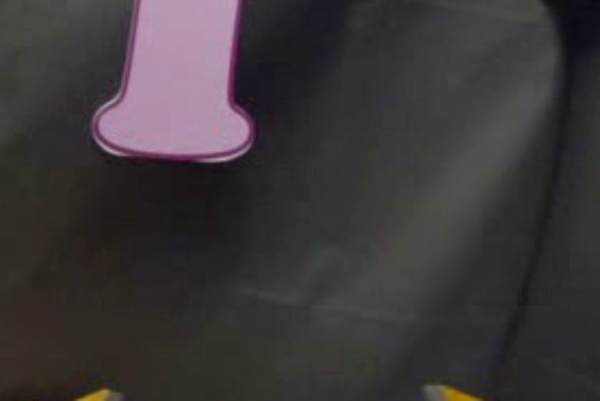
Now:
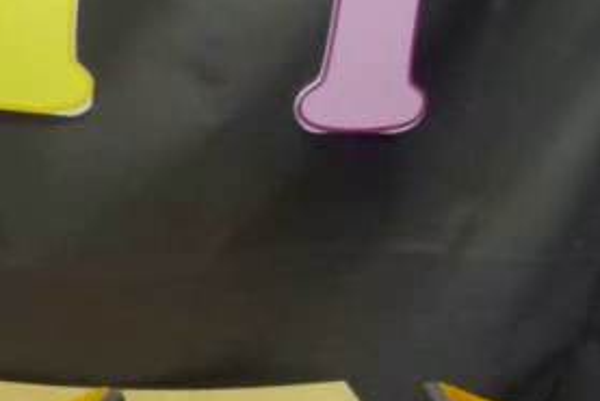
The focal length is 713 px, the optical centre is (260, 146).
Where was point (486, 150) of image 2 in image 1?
[354, 190]
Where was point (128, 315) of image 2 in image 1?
out of view
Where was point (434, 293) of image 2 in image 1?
[286, 342]
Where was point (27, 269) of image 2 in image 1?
out of view
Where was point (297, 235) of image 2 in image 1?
[119, 265]
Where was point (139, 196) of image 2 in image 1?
out of view
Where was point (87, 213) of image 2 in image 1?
out of view
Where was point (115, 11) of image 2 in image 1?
out of view
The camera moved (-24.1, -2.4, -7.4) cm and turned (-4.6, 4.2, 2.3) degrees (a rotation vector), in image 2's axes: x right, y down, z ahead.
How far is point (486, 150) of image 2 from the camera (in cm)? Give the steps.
Same point in image 1: (354, 190)
Lens distortion: too large to triangulate
Estimated depth ≈ 85.4 cm
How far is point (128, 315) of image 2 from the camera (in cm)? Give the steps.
Same point in image 1: out of view, so can't triangulate
Estimated depth ≈ 79.0 cm
